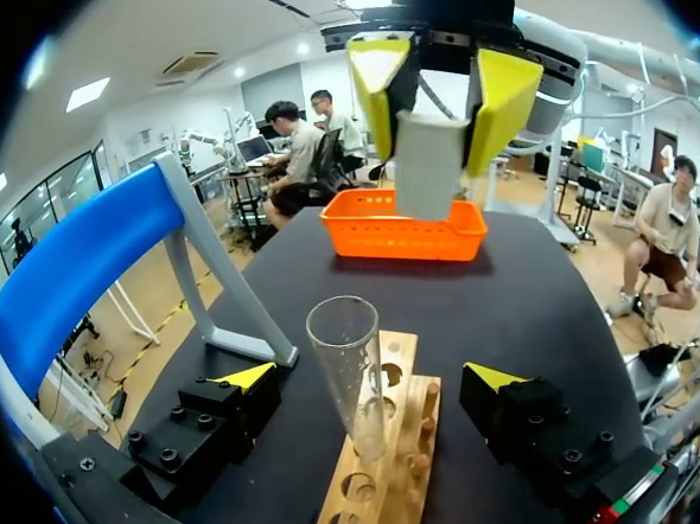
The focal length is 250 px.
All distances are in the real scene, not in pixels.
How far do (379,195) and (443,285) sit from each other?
0.251 m

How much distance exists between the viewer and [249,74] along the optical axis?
13.461 ft

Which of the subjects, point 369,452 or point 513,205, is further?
point 513,205

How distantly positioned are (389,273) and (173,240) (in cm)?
33.1

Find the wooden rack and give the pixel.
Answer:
[385,499]

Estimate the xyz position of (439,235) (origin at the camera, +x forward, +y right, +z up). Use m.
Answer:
(0.399, 0.148, 0.045)

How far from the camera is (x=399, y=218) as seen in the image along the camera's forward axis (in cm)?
39.6

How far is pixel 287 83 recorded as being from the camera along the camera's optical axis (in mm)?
4441

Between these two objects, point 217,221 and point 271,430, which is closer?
point 271,430

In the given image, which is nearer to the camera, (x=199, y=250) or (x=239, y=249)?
(x=199, y=250)

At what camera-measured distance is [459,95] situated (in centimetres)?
359.4

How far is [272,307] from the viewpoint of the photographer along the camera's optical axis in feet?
1.276

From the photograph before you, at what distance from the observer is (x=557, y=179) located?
163.8 cm

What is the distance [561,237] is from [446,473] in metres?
2.288

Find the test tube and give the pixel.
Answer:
[352, 375]

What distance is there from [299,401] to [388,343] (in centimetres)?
13.5

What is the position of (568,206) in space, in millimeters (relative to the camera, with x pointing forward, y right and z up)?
(2381, 2919, 806)

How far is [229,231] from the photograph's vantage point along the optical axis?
2749mm

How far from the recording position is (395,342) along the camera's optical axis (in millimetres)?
203
